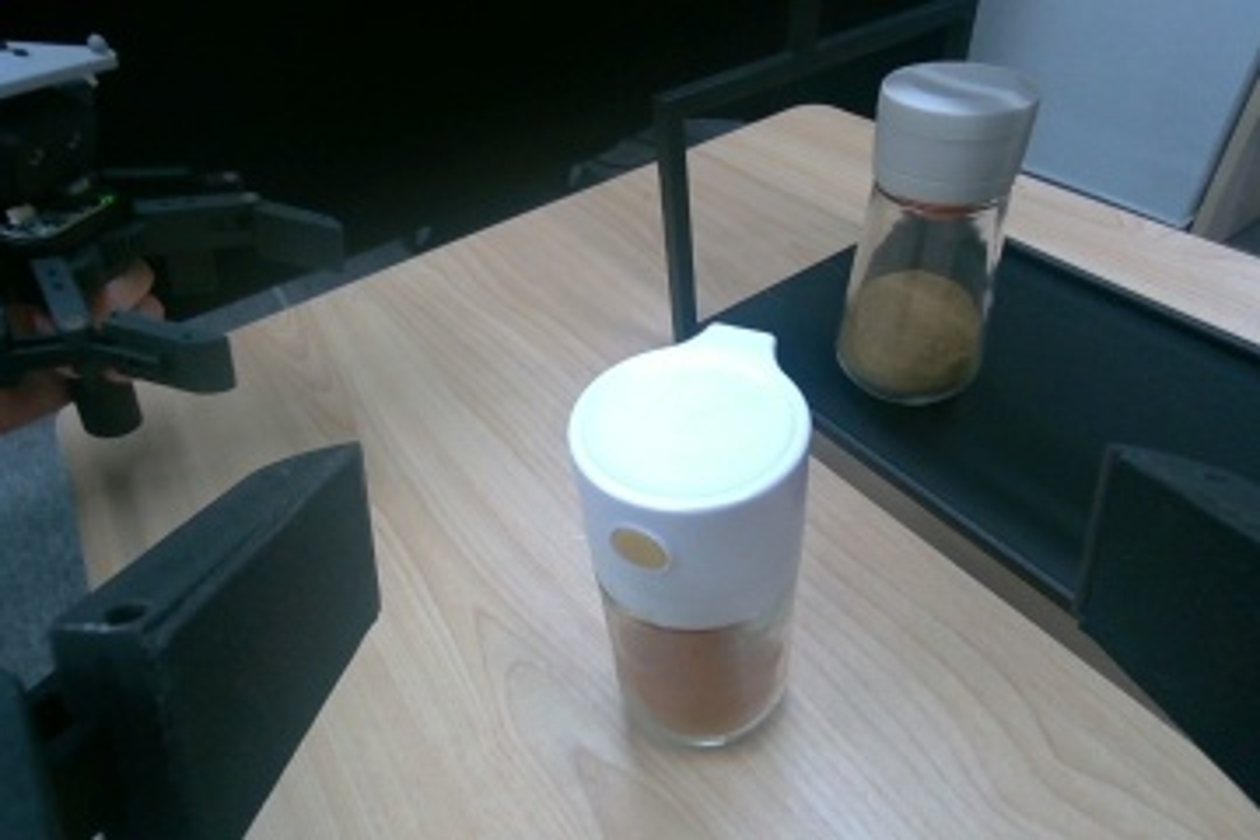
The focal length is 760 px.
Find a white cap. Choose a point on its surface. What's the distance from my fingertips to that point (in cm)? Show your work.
Where the fingertips would meet: at (717, 479), depth ≈ 11.2 cm
White cap: at (960, 106), depth ≈ 29.5 cm
Ahead = object depth − fingertip depth = 29.5 − 11.2 = 18.3 cm
Right of the fingertips ≈ 11.0 cm
Down from the fingertips ≈ -13.2 cm
Total distance = √(ahead² + right² + down²) = √(18.3² + 11.0² + (-13.2)²) = 25.1 cm
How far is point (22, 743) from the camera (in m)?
0.050
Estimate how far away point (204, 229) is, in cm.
37.7
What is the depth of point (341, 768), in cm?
29.2
